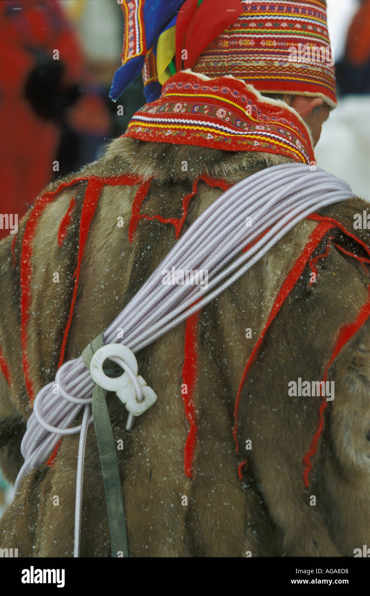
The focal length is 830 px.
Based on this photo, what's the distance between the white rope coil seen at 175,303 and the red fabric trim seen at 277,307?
5.3 inches.
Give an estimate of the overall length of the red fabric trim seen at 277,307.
13.5 inches.
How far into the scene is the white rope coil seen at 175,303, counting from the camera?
43.5 inches.
